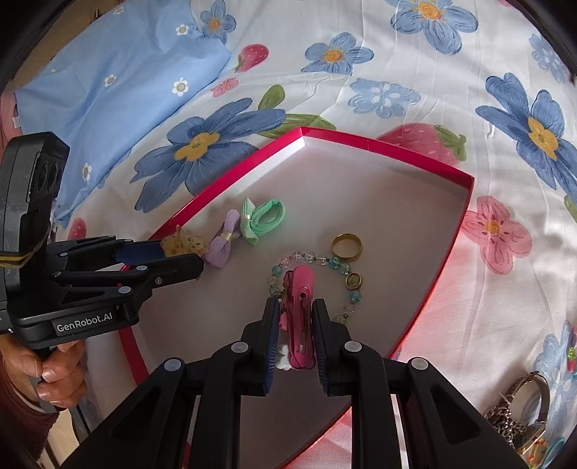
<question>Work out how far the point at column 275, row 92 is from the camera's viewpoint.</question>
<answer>33.8 centimetres.</answer>
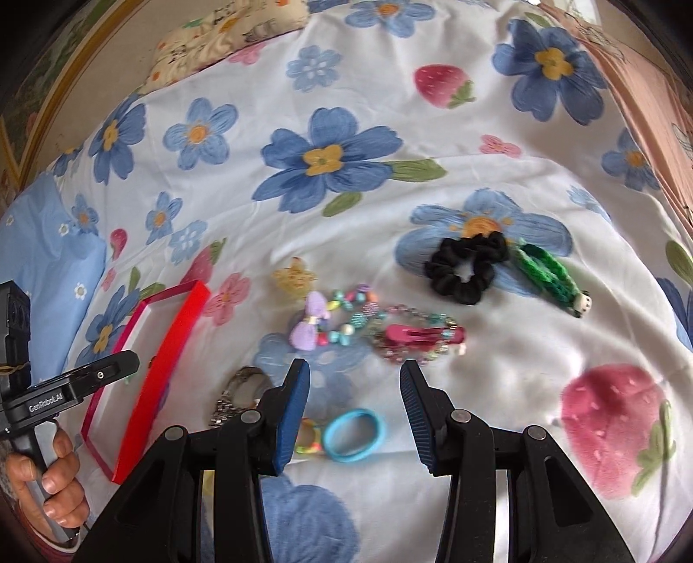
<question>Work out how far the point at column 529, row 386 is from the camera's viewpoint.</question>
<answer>14.1 centimetres.</answer>
